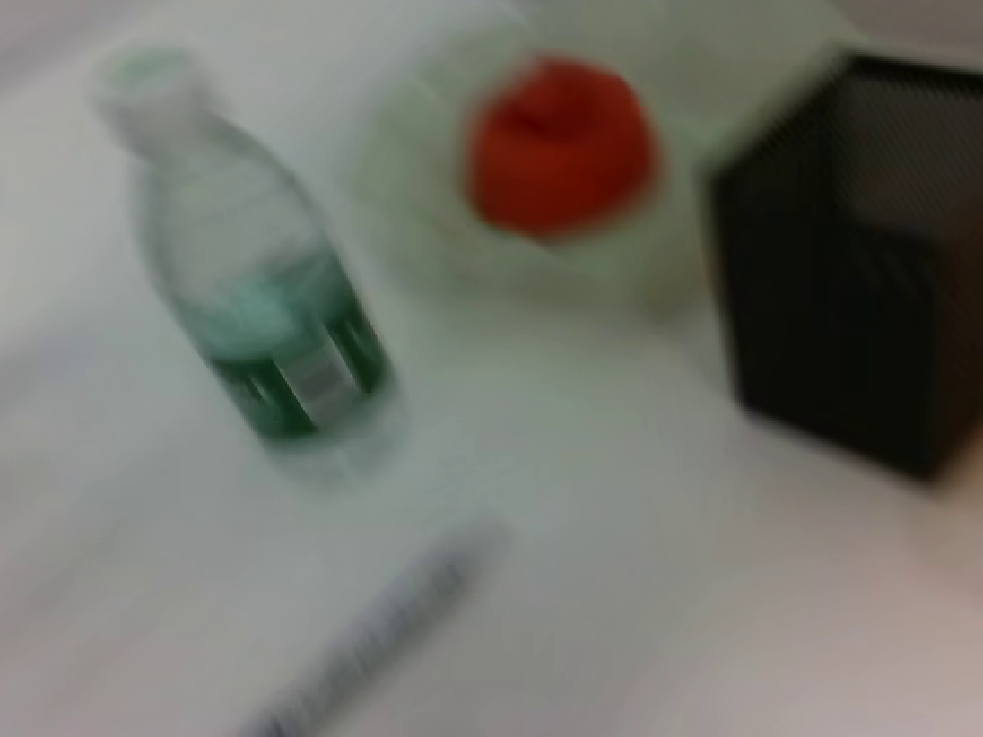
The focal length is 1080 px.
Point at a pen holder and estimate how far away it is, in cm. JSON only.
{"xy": [858, 280], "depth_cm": 30.0}
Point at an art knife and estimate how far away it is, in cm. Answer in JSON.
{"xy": [375, 632], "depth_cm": 34.9}
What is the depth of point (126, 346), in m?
0.50
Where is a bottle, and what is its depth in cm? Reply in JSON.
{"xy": [260, 302], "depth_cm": 35.5}
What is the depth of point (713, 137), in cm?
47.6
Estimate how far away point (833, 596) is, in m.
0.31
